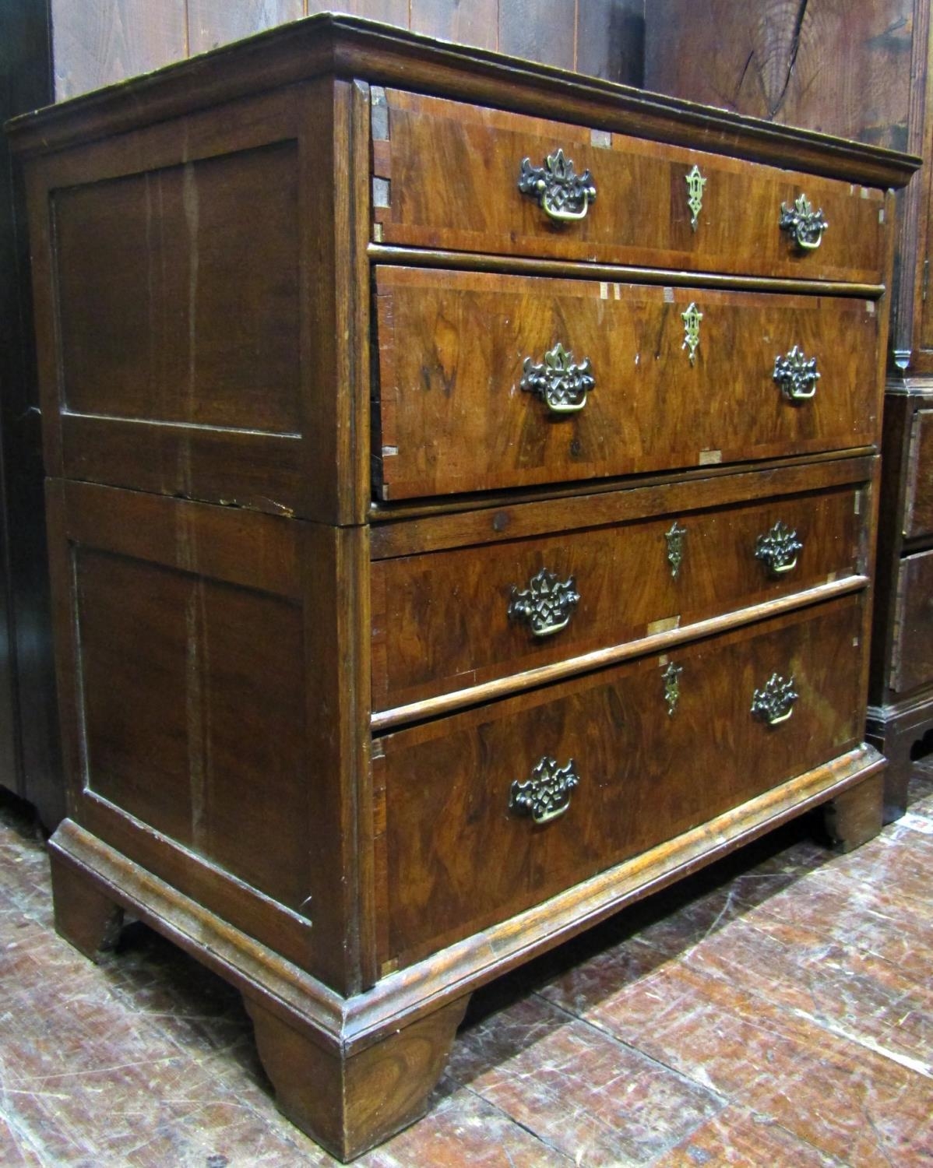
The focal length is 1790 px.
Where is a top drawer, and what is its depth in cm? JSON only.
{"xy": [628, 205], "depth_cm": 211.3}
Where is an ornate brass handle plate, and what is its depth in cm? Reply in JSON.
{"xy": [557, 187], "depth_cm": 201.5}
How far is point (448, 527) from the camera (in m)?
1.970
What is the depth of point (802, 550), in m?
2.510
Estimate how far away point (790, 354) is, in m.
2.394
